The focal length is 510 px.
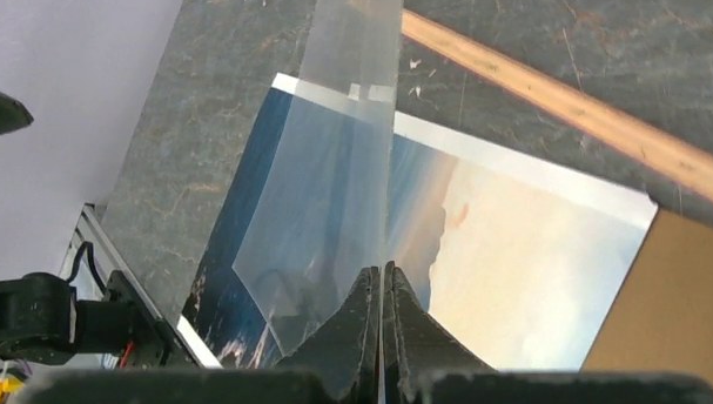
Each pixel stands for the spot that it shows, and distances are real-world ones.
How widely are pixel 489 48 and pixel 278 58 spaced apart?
10.73 inches

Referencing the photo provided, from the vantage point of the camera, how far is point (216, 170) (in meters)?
0.584

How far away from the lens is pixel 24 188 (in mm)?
802

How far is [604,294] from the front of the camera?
0.862ft

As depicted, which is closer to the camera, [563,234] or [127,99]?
[563,234]

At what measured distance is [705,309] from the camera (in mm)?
229

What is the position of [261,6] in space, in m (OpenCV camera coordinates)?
(-0.108, -0.224, 0.598)

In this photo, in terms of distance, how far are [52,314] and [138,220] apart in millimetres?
189

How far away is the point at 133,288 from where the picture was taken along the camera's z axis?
2.173 feet

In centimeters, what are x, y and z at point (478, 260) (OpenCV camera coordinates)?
(7.9, 3.8, 32.2)

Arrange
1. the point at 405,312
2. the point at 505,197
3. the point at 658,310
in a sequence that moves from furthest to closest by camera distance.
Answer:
the point at 505,197, the point at 658,310, the point at 405,312

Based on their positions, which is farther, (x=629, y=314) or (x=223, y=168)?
(x=223, y=168)

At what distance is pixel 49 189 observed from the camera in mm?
822

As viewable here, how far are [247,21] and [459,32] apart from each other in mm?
322

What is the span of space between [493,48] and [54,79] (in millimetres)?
684

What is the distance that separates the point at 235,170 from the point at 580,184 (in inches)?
14.81

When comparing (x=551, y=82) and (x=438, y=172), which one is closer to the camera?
(x=551, y=82)

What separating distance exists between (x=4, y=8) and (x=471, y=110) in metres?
0.682

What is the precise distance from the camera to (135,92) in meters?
0.843

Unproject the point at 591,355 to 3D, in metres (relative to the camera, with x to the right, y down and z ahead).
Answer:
(0.126, 0.082, 0.261)

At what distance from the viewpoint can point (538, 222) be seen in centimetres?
29.8

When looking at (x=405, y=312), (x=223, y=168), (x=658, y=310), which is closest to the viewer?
(x=405, y=312)

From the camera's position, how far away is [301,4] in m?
0.539
